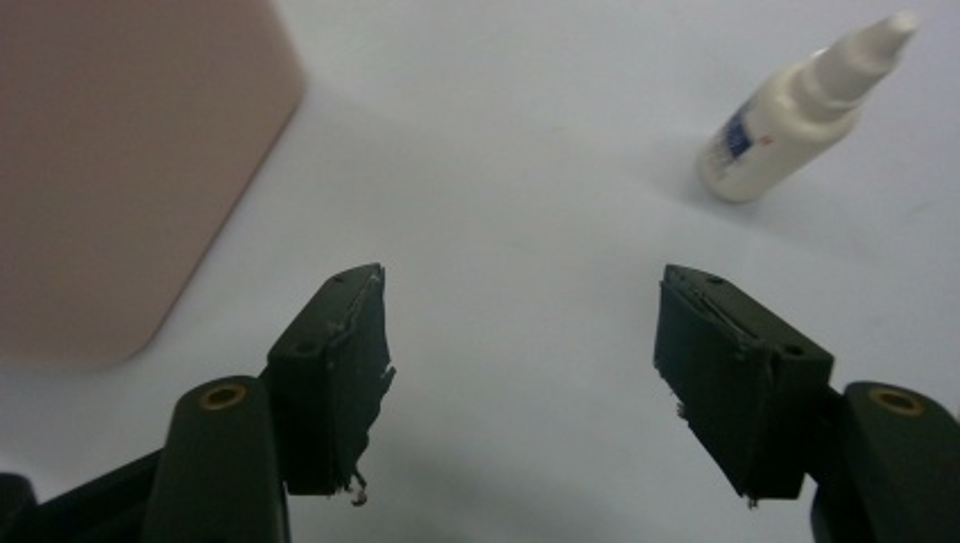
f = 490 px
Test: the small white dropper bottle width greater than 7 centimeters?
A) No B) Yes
A

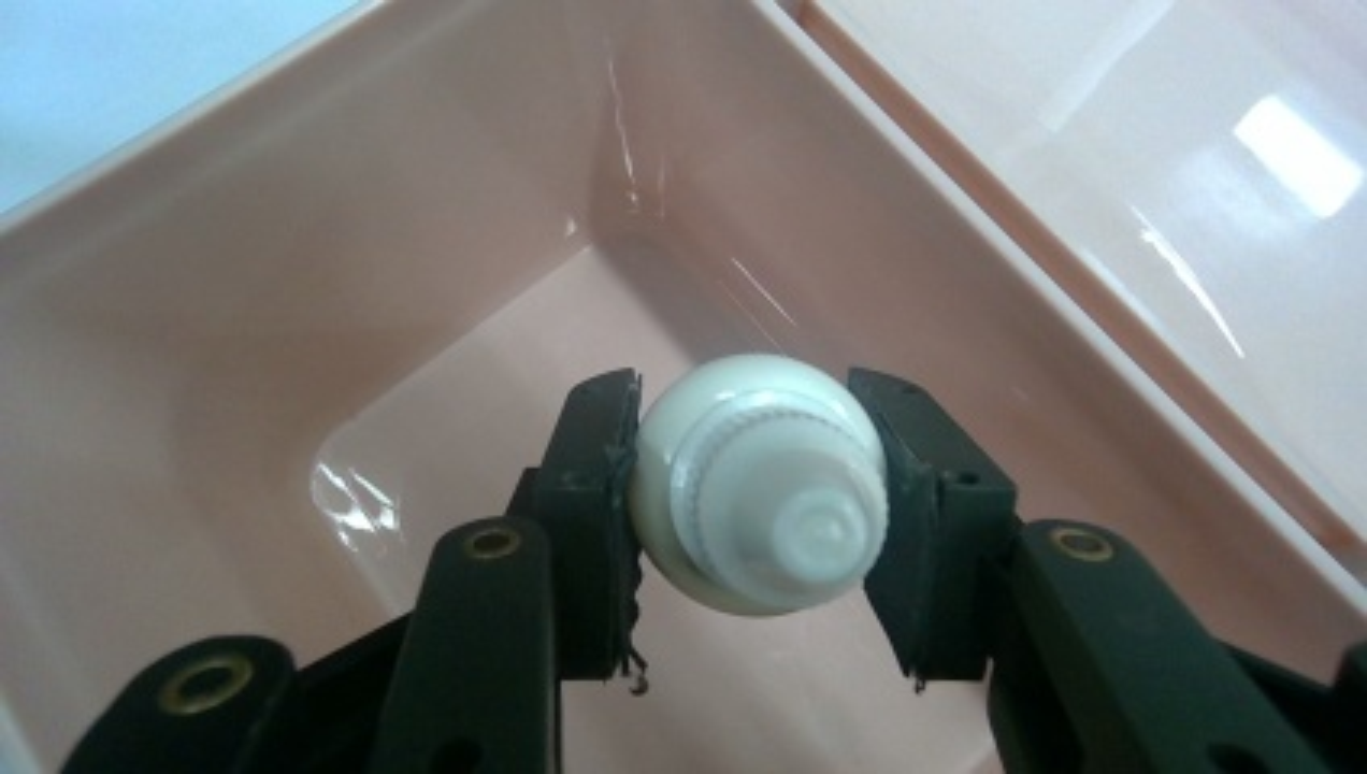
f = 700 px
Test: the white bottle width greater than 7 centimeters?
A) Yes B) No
B

